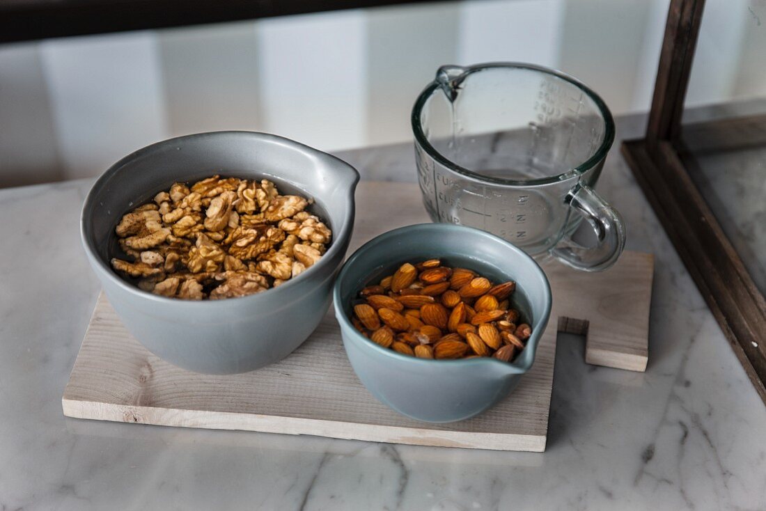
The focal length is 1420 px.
The camera is separated from the glass measuring cup located at <518, 158> by 1071 mm.
The camera sees the spot at pixel <273, 95> at a depth of 1336 mm.
Relative to the camera, the spot at pixel <622, 175> is deeper than the pile of walnuts located at <219, 239> by 189 mm.
